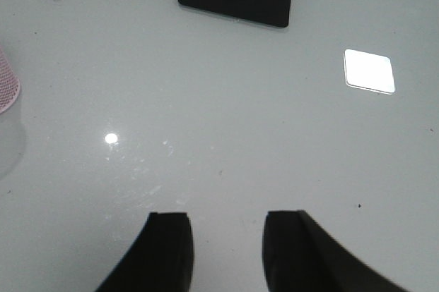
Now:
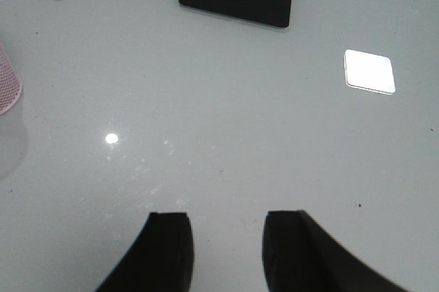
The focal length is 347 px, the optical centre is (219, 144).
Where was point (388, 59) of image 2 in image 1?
[388, 59]
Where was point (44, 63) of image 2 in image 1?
[43, 63]
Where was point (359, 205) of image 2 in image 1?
[359, 205]
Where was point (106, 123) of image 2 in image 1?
[105, 123]
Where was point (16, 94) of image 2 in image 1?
[14, 94]
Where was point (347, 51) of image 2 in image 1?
[347, 50]
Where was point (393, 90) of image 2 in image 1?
[393, 90]
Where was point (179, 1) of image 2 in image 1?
[179, 1]
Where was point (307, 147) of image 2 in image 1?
[307, 147]
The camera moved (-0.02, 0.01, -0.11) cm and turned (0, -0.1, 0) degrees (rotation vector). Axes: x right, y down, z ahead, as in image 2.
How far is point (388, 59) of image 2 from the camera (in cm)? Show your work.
Same point in image 1: (388, 59)
Lens distortion: small
With the camera's turn undone = (388, 59) rotated by (0, 0.1, 0) degrees = (389, 59)
Disparity in x = 389 - 388 = 1 px, too small to triangulate
Estimated depth ≈ 50.2 cm
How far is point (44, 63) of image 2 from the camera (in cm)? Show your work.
Same point in image 1: (43, 63)
Lens distortion: small
With the camera's turn undone = (43, 63) rotated by (0, 0.1, 0) degrees = (44, 63)
Disparity in x = 44 - 44 = 0 px, too small to triangulate
Estimated depth ≈ 41.1 cm
